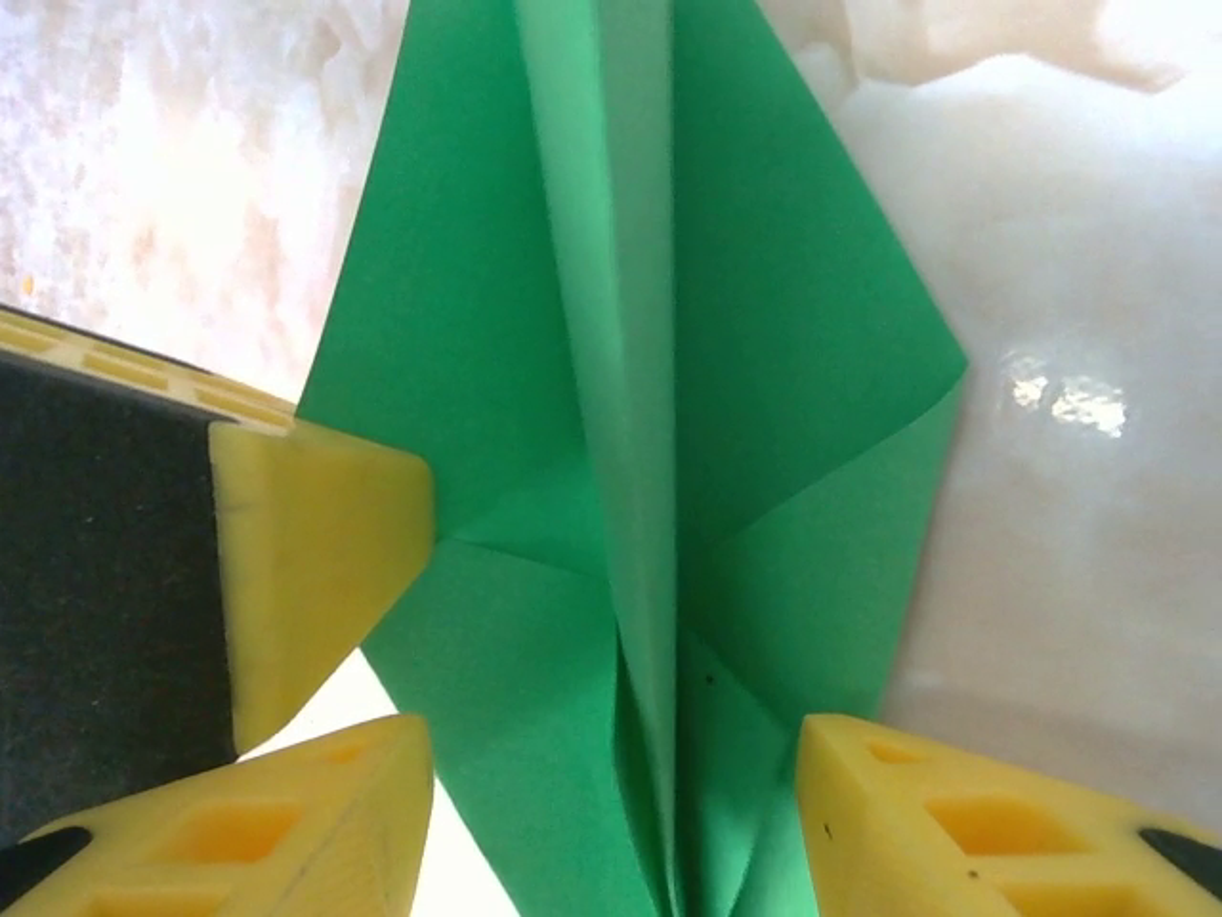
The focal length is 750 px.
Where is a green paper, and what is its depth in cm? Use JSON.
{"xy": [690, 209], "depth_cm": 10.3}
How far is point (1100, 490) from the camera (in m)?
0.084
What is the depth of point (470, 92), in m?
0.101
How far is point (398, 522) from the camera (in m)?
0.103
